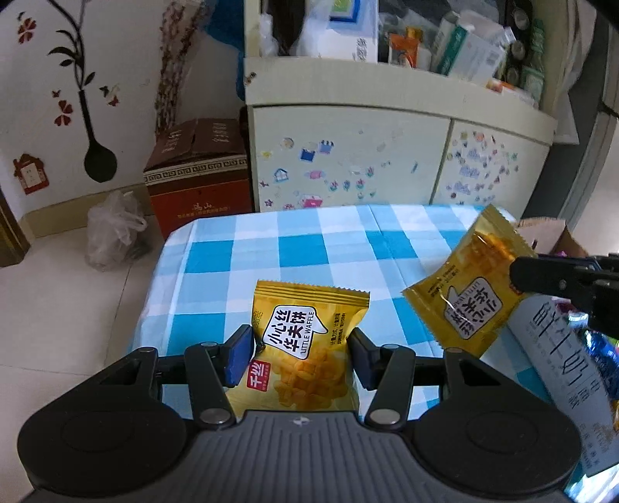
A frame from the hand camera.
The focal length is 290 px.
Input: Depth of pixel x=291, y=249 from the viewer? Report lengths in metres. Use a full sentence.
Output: Looking through the camera, pixel x=291, y=249 is about 0.333 m away.
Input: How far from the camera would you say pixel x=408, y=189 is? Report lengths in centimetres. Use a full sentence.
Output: Seen from the camera, pixel x=408, y=189 lies at a depth of 39.1 cm.
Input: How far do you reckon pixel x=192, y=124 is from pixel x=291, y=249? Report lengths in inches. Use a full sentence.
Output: Pixel x=192, y=124 and pixel x=291, y=249 sit about 20.2 in from each other.
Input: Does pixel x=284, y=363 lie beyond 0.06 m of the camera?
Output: Yes.
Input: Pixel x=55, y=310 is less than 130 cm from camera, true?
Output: Yes.
